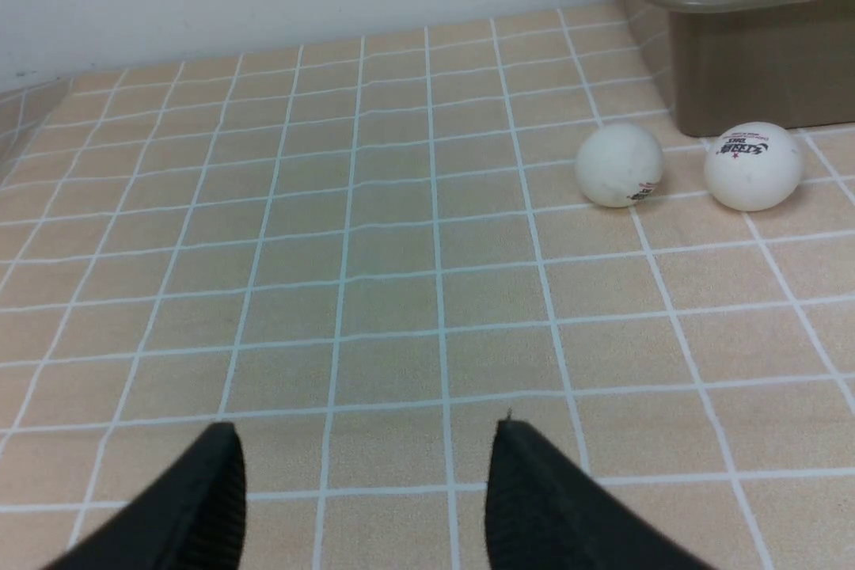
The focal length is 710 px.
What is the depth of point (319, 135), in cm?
45.5
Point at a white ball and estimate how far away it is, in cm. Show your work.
Pixel: (754, 157)
Opposite edges: (753, 122), (753, 210)
Size in the image = 210 - 122 = 88 px
True size ~ 4.0 cm
Distance from the camera = focal length * true size / size in the image = 710 * 4.0 / 88 = 32.3 cm
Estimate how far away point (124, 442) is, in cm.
30.2
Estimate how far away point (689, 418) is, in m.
0.265
